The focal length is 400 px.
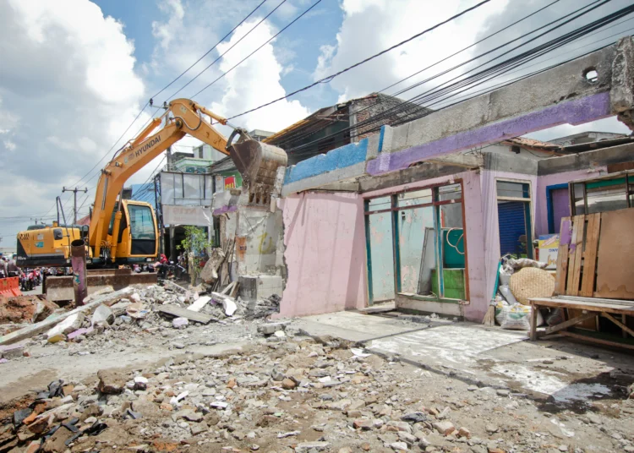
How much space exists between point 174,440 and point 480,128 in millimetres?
4693

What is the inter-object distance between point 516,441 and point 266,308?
245 inches

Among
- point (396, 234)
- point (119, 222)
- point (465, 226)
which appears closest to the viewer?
point (465, 226)

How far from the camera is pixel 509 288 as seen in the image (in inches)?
283

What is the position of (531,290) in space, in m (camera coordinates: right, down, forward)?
(3.73, 1.11, 6.95)

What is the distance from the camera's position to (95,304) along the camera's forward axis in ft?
27.8

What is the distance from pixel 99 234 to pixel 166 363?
7.93 metres

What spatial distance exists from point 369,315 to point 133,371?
503 cm

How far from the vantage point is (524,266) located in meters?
7.39

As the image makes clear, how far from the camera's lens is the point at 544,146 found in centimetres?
1434

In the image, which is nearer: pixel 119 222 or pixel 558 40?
pixel 558 40

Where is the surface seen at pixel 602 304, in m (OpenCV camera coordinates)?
(3.73, 1.02, 5.22)

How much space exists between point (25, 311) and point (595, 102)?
38.3 ft

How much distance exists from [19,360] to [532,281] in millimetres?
8533

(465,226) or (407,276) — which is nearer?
(465,226)

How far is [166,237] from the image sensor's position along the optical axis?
68.8 feet

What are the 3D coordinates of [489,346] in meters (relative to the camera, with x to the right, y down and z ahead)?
(2.47, 1.73, 5.73)

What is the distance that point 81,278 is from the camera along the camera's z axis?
9141 mm

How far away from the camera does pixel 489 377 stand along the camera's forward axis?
4.44 m

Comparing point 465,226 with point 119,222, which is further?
point 119,222

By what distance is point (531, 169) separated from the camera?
27.4ft

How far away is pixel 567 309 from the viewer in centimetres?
631

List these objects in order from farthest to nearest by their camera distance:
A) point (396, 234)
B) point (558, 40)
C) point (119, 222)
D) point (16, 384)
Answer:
point (119, 222) → point (396, 234) → point (558, 40) → point (16, 384)
